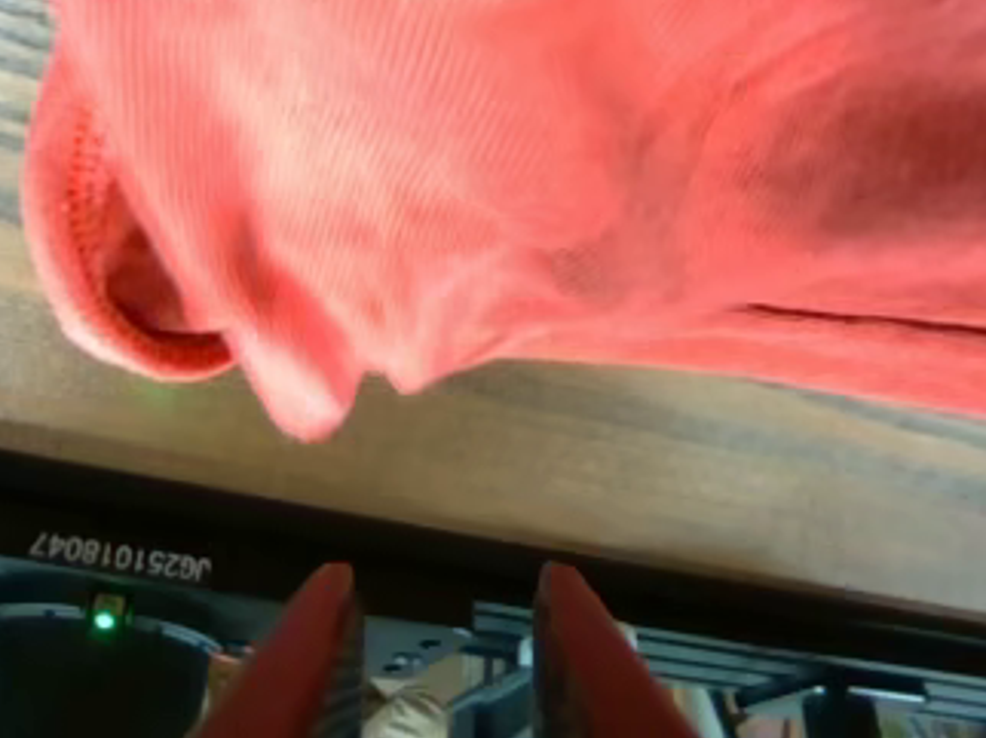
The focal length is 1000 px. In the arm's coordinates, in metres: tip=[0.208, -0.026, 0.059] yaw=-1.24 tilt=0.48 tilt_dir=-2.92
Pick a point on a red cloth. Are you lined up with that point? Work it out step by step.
Red cloth: pixel (816, 47)
Going straight down, the gripper lands at: (482, 77)
Error right in the image: about 0.043 m
Error up in the image: about 0.011 m
Image right, in the arm's axes = (cos(yaw), sin(yaw)) = (cos(-1.24), sin(-1.24)) = (0.325, -0.946)
Image up, in the arm's axes = (-sin(yaw), cos(yaw)) = (0.946, 0.325)
Move = error right * image right + error up * image up = 0.043 * (0.325, -0.946) + 0.011 * (0.946, 0.325) = (0.024, -0.037) m
Goal = tip + move = (0.208, -0.026) + (0.024, -0.037) = (0.232, -0.063) m
Length of the move = sqrt(0.024^2 + (-0.037)^2) = 0.044 m
Lined up (within 0.02 m)? 0.044 >= 0.02, so no
